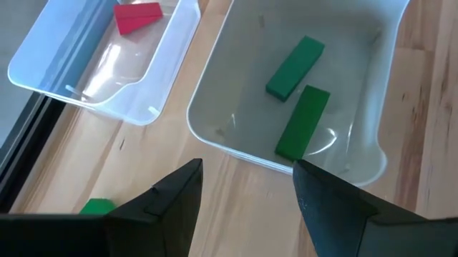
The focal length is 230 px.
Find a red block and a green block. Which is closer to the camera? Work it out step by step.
Red block: pixel (134, 15), depth ≈ 31.0 cm
Green block: pixel (301, 60), depth ≈ 24.4 cm
Comparison: 24.4 < 31.0
Closer to the camera: green block
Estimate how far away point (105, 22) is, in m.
0.324
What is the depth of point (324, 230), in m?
0.081
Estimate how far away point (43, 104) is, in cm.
29.2
